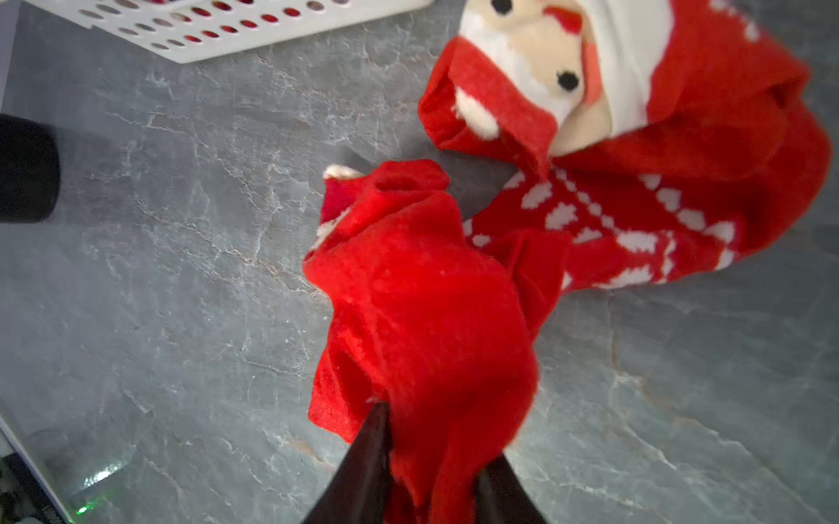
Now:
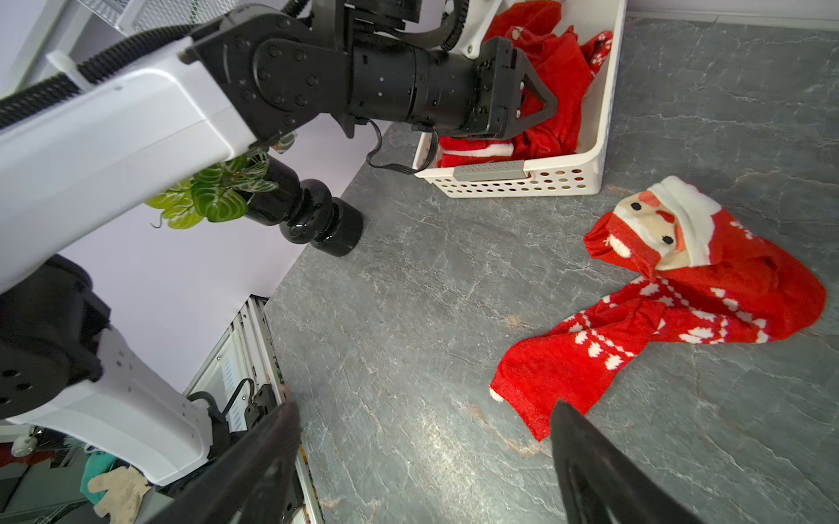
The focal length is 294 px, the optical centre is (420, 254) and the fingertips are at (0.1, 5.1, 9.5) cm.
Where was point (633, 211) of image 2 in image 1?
[497, 19]
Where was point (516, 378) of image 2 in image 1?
[340, 399]
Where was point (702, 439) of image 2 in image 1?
[620, 434]
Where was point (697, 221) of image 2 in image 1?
[629, 16]
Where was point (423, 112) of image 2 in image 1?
out of view
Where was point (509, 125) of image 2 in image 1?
out of view
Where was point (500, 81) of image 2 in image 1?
out of view
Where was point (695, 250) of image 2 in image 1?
[621, 95]
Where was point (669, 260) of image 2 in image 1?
[572, 129]
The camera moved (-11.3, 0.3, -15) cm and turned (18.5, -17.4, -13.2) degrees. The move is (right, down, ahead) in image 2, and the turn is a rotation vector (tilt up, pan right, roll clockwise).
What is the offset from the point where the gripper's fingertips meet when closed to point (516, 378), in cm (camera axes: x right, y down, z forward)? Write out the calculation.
Same point in image 1: (340, 399)
Lens distortion: small
Corrected for the turn = (340, 399) rotated by (-18.5, 17.4, 13.2) degrees = (375, 512)
Parallax in x = 375 - 516 = -141 px
Pixels from centre = 375 - 420 = -45 px
Depth = (focal length · move right - pixels from centre · move ahead) / parallax = (294 · (-11.3) - (-45) · (-15)) / (-141) = (-3322.2 - 675) / (-141) = -3997.2 / (-141) = 28.3 cm
Right of the camera ≈ 9.2 cm
Down from the camera ≈ 11.2 cm
Offset = (right, down, depth) - fingertips = (9.2, 11.2, 28.3) - (0.1, 5.1, 9.5) = (9.1, 6.1, 18.8) cm
Would closing now pinch that exact spot? no
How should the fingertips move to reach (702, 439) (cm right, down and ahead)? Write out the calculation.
Same point in image 1: (620, 434)
Lens distortion: small
Corrected for the turn = (620, 434) rotated by (-18.5, 17.4, 13.2) degrees = (834, 843)
Parallax in y = 843 - 439 = 404 px
Pixels from centre = 843 - 254 = 589 px
Depth = (focal length · move down - pixels from centre · move ahead) / parallax = (294 · 0.3 - 589 · (-15)) / 404 = (88.2 - (-8835)) / 404 = 8923.2 / 404 = 22.1 cm
Right of the camera ≈ 21.2 cm
Down from the camera ≈ 13.0 cm
Offset = (right, down, depth) - fingertips = (21.2, 13.0, 22.1) - (0.1, 5.1, 9.5) = (21.1, 7.9, 12.6) cm
Would closing now pinch that exact spot? no
